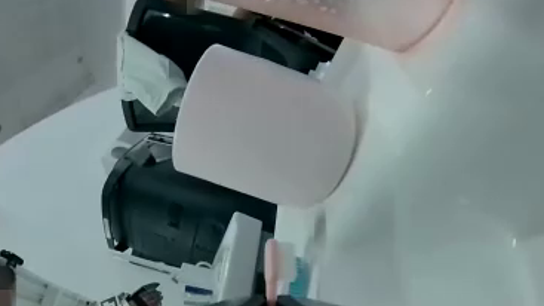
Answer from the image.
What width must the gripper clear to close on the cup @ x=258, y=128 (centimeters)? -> 9.1
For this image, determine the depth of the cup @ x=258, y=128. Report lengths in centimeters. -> 10.8
